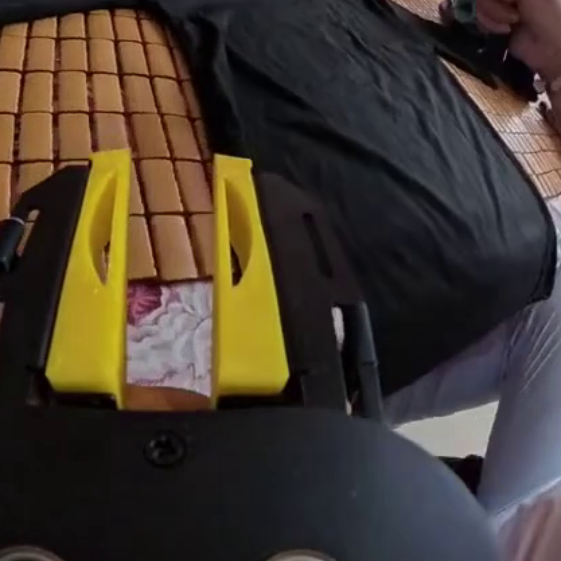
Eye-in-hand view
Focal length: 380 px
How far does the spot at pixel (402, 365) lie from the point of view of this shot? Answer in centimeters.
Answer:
31.7 cm
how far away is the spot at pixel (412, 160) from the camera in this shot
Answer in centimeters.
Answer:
39.8 cm
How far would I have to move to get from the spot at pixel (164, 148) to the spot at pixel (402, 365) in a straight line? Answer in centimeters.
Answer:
25.5 cm
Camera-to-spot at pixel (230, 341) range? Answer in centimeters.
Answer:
7.5 cm
